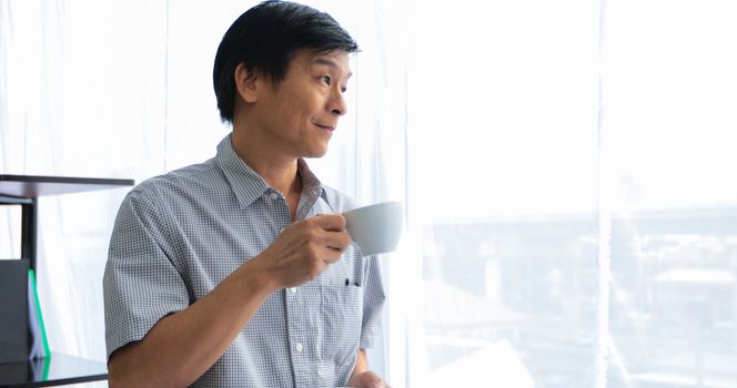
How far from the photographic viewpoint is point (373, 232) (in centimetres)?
108

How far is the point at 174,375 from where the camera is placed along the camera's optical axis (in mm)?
1124

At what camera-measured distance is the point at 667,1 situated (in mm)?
1573

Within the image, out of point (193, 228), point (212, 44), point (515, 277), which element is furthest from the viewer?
point (212, 44)

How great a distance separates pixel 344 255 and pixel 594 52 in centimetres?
70

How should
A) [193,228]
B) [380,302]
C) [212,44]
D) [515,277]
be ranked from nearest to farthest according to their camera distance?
[193,228] → [380,302] → [515,277] → [212,44]

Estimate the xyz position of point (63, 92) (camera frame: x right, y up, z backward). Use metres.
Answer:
(-1.11, 0.37, -2.92)

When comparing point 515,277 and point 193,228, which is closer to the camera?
point 193,228

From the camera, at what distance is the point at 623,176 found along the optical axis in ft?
5.37

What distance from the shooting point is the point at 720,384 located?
1506 mm

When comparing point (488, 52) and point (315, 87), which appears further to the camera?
point (488, 52)

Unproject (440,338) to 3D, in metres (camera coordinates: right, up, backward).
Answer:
(0.18, -0.36, -2.01)

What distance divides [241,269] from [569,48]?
0.97m

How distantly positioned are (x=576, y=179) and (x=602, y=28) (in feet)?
1.05

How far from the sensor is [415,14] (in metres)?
2.06

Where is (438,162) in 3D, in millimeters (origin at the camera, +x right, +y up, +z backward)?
(176, 79, -2010)

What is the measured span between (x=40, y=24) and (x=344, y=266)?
207 cm

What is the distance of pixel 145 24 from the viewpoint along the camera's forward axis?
2.83 meters

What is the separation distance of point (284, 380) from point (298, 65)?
51 cm

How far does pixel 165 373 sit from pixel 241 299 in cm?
16

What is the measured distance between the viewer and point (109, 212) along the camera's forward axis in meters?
2.89

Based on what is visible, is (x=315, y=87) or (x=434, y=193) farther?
(x=434, y=193)

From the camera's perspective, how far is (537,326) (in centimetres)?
180
